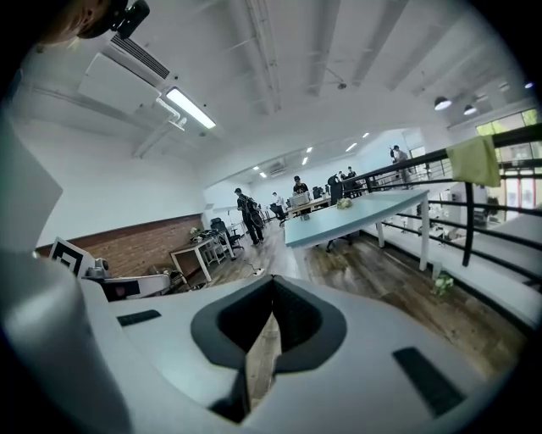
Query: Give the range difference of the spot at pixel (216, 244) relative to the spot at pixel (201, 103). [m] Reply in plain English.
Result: Something like 1.35 metres.
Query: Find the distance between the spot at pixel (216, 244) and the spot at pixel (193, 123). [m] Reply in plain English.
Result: About 3.02 metres.
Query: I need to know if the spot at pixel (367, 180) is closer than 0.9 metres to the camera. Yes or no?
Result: No
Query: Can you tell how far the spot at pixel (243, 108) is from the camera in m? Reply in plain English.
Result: Around 2.50 metres.
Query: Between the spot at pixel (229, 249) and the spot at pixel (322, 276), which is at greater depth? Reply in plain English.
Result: The spot at pixel (229, 249) is further.
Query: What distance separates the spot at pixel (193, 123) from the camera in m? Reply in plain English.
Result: It's roughly 2.24 metres from the lens.
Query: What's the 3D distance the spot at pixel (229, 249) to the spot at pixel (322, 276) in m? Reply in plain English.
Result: They're about 2.44 metres apart.
